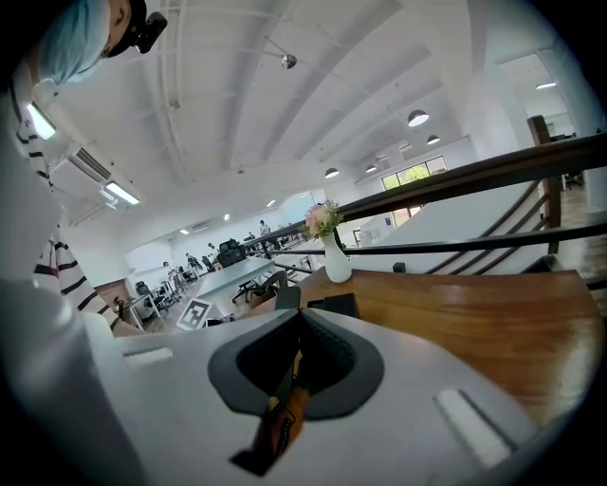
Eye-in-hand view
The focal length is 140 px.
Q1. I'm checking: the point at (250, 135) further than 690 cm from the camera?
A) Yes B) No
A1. B

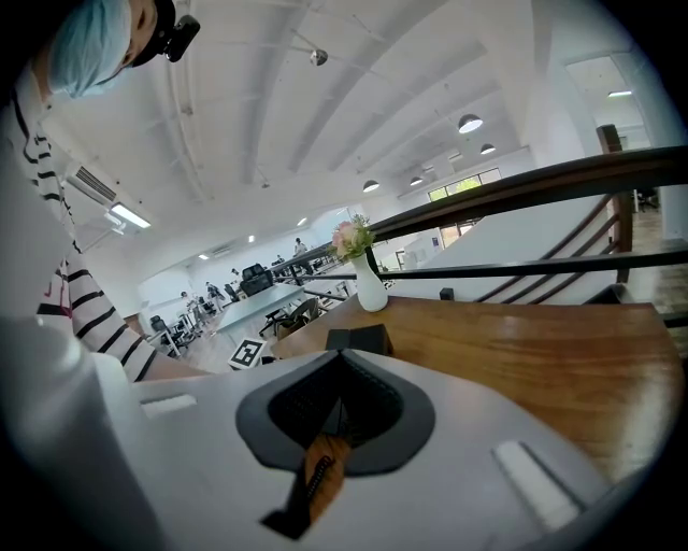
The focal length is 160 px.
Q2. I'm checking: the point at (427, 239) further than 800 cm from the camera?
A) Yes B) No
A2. B

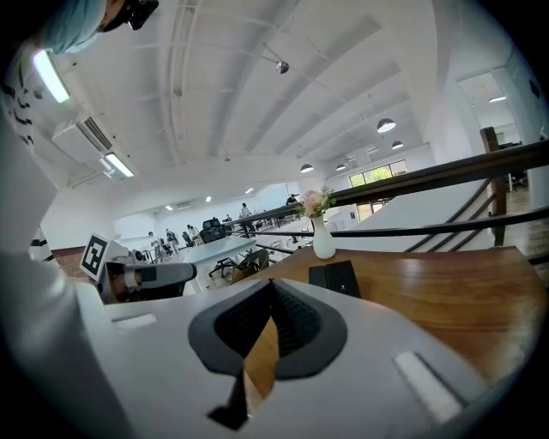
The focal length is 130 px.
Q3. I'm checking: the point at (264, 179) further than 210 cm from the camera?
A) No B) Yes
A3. B

